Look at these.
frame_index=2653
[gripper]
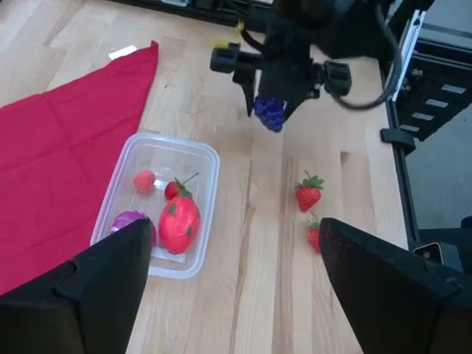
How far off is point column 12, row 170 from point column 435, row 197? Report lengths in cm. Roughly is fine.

~169 centimetres

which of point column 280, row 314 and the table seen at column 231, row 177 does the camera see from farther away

the table seen at column 231, row 177

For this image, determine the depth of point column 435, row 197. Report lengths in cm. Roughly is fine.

~156 centimetres

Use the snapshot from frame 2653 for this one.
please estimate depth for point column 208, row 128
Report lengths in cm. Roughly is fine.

~49 centimetres

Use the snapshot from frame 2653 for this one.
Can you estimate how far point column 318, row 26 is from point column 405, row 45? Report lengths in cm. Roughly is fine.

~37 centimetres

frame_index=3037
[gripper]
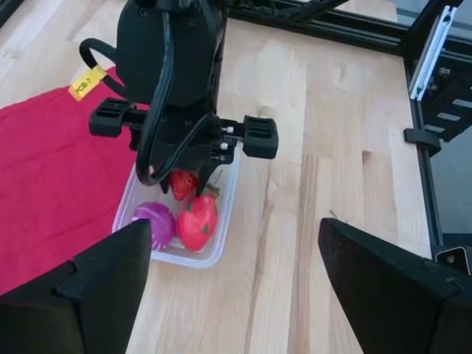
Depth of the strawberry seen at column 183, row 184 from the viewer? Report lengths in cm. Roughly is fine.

~35 centimetres

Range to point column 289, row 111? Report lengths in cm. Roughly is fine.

~53 centimetres

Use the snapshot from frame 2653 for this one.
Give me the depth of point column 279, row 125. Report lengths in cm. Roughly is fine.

~46 centimetres

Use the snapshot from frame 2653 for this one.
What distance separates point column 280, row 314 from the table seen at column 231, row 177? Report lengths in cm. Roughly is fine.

~19 centimetres

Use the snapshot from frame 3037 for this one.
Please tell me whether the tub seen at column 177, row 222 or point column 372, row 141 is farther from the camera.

point column 372, row 141

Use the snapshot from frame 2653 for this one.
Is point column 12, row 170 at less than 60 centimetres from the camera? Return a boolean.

true

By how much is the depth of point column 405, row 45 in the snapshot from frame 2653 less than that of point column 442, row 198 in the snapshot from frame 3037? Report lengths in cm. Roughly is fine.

91 centimetres

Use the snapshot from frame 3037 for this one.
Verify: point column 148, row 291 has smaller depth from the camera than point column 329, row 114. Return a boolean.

true

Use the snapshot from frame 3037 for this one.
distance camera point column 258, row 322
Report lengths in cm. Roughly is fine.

~36 centimetres

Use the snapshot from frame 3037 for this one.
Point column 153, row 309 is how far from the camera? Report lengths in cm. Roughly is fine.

~35 centimetres

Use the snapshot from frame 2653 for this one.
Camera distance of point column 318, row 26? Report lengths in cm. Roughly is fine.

~32 centimetres

